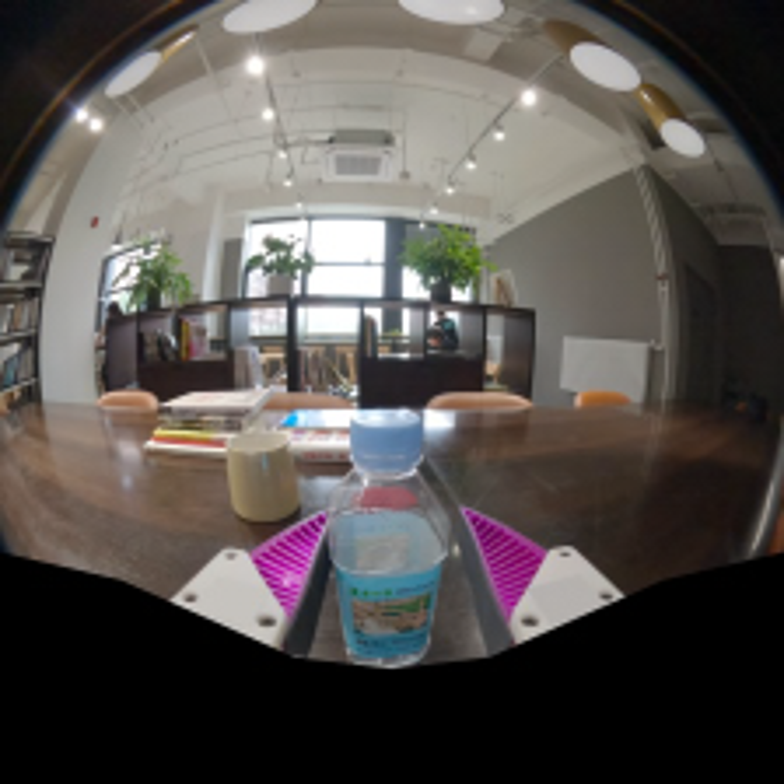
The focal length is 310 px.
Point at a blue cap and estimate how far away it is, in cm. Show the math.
Position in the image: (386, 442)
Edge pixels: (351, 441), (421, 441)
Apparent size = 421 - 351 = 70 px
Physical size ~ 2.9 cm
Depth = focal length * physical size / apparent size = 310 * 2.9 / 70 = 12.8 cm
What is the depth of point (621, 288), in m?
2.602
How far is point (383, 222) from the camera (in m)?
5.993
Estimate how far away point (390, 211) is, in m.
5.686
